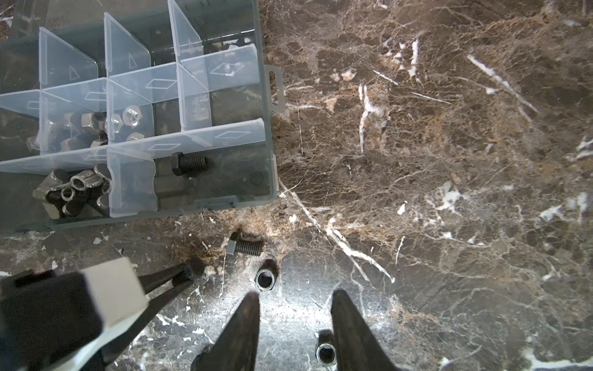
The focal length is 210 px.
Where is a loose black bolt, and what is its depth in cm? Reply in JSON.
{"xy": [245, 247], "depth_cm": 21.6}
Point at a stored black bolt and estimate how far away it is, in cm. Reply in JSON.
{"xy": [189, 163], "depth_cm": 22.6}
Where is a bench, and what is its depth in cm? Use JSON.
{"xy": [449, 134], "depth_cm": 21.5}
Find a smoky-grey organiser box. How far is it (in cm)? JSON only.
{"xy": [268, 152], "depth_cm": 18.5}
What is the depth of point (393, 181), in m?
0.22
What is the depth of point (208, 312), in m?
0.23
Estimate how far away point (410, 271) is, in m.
0.21
